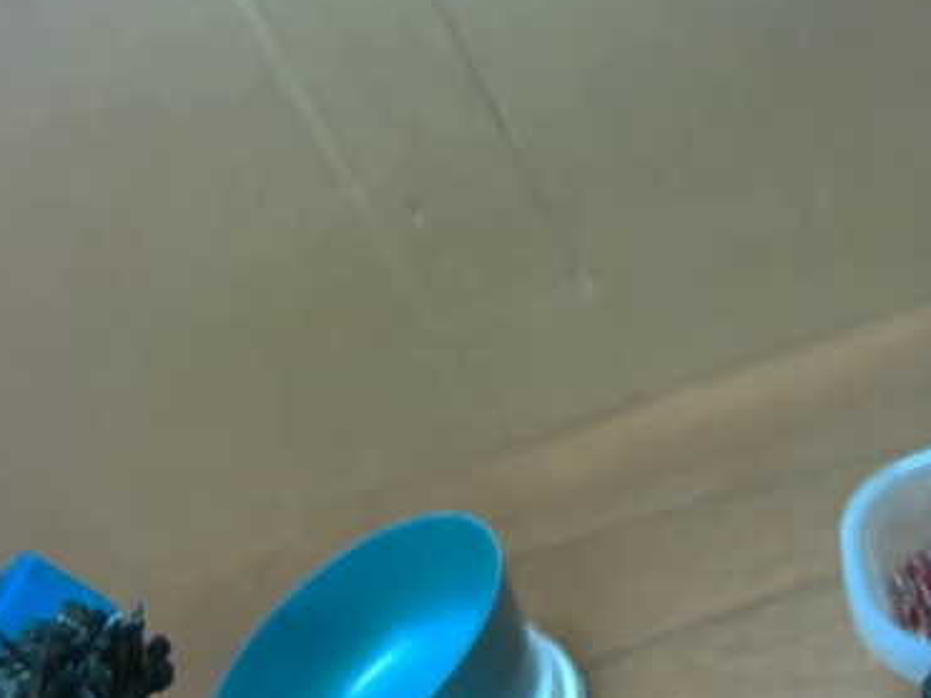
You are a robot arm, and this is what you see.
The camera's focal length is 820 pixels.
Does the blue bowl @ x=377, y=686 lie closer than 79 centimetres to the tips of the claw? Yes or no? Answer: yes
